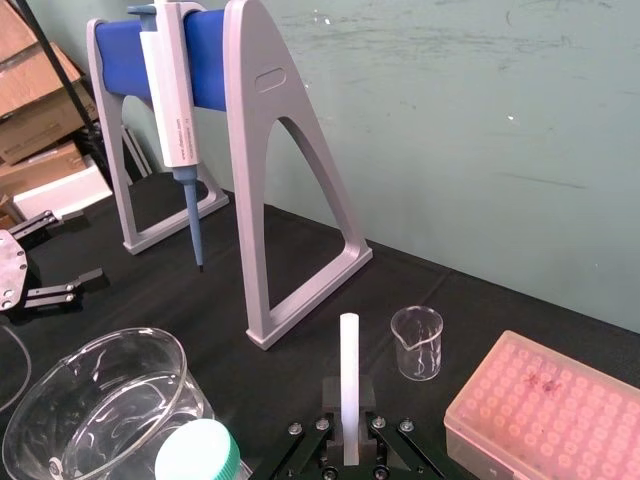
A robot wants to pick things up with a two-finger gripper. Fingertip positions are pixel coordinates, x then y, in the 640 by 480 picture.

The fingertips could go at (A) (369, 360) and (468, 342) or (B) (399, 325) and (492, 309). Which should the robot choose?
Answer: A

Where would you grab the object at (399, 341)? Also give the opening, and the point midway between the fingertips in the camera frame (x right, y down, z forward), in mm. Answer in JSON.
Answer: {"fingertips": [[380, 347], [456, 348]], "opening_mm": 60, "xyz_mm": [76, 82, 318]}

